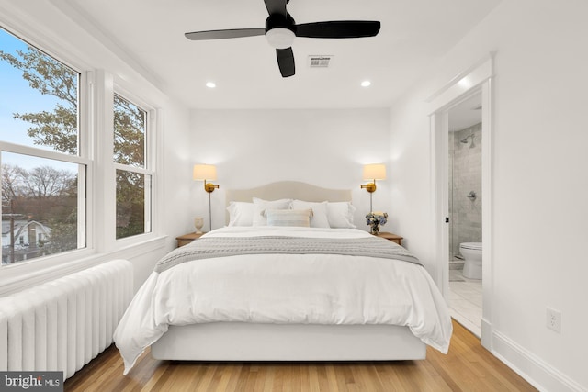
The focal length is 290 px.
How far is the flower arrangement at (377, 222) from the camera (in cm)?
380.3
